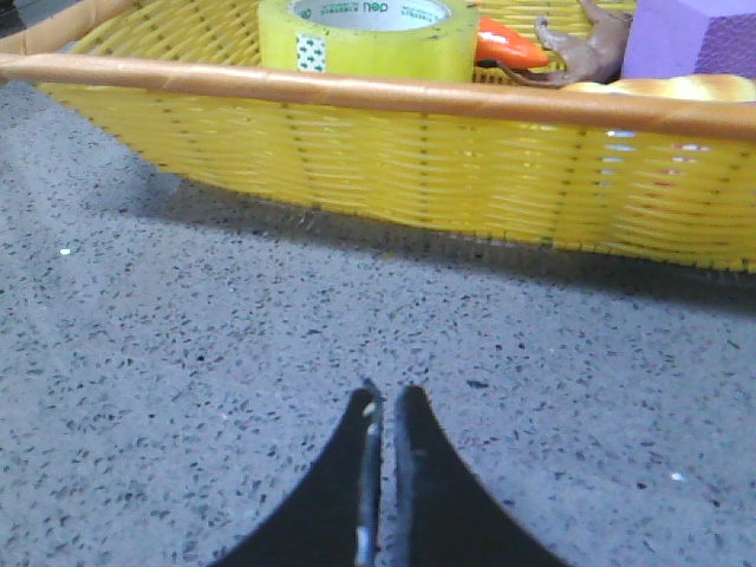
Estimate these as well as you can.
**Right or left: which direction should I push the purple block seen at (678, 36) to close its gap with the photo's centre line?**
Left.

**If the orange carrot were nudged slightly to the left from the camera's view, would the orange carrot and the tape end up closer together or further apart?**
Closer together.

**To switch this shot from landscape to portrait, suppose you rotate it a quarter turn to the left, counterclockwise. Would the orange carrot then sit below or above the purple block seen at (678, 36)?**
Below.

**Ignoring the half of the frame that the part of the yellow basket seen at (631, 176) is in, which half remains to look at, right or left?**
Left.

